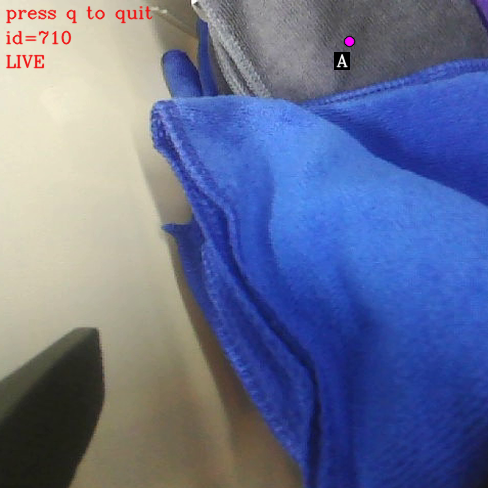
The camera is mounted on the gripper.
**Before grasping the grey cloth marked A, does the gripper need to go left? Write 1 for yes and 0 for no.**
0

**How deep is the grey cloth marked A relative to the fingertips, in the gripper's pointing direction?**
~87 mm

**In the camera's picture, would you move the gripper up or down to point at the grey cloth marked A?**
up

